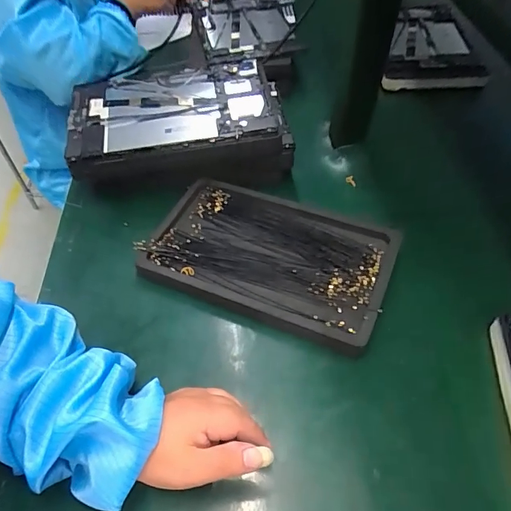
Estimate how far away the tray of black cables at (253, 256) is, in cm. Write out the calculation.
Opposite edges: (136, 245), (374, 329)
Physical span ≈ 27.1 cm
Span in the image = √((374 − 136)² + (329 − 245)²) = 252 px
Focal length ≈ 410 px
Depth = focal length × physical span ÷ span in the image = 410 × 27.1 ÷ 252 = 44.1 cm
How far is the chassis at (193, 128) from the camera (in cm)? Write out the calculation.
Opposite edges: (65, 151), (294, 139)
Physical span ≈ 29.2 cm
Span in the image = √((294 − 65)² + (151 − 139)²) = 229 px
Depth = focal length × physical span ÷ span in the image = 410 × 29.2 ÷ 229 = 52.3 cm
